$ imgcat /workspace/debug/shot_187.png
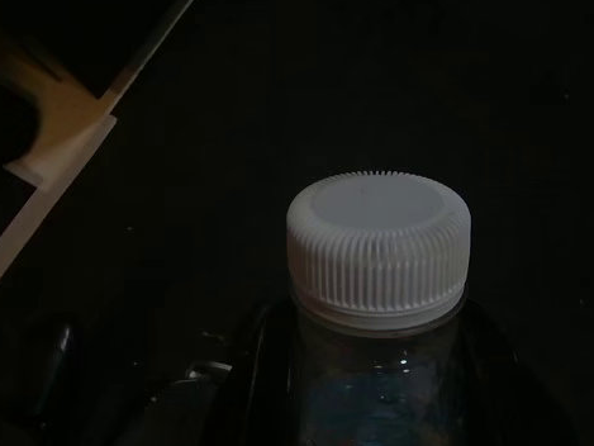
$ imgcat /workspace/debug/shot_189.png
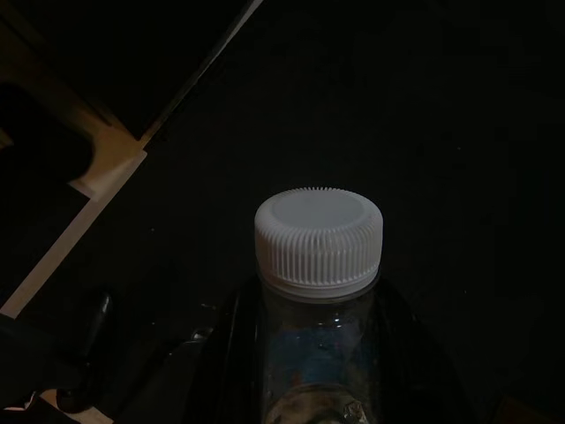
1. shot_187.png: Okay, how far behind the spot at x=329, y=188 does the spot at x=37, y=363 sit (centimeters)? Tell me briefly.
Roughly 44.3 centimetres.
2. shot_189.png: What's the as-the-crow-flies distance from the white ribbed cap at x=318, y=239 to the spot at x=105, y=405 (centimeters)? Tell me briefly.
Estimated: 57.4 centimetres.
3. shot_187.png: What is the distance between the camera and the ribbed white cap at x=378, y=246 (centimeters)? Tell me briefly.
Looks like 6.7 centimetres.
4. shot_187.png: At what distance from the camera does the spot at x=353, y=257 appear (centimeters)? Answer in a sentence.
It's 6.8 centimetres away.
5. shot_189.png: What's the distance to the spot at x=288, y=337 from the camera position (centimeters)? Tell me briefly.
About 7.6 centimetres from the camera.
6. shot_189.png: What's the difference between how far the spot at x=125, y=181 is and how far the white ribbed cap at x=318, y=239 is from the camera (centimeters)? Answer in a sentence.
That's about 50.4 centimetres.
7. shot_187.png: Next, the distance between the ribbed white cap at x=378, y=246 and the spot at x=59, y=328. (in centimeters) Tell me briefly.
Estimated: 54.9 centimetres.
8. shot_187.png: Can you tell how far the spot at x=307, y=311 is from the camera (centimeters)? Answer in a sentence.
The spot at x=307, y=311 sits about 7.5 centimetres away.
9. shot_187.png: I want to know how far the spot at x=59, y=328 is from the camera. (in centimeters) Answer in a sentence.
That's 54.2 centimetres.
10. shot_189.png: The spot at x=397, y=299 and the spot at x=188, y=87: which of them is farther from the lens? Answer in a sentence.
The spot at x=188, y=87 is farther.
